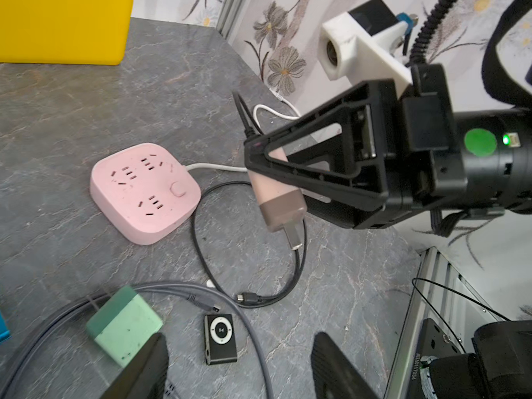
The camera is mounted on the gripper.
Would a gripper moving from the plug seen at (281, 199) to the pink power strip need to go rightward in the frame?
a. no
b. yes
a. no
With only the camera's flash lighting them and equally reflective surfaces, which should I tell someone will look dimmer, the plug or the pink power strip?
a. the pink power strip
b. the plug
a. the pink power strip
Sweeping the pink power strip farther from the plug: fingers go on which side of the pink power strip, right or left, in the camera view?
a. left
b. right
b. right
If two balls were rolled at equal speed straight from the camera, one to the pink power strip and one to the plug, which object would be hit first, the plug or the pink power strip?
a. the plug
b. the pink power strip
a. the plug
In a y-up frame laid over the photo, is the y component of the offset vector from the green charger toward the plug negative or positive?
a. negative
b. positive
b. positive
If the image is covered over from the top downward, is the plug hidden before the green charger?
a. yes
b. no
a. yes
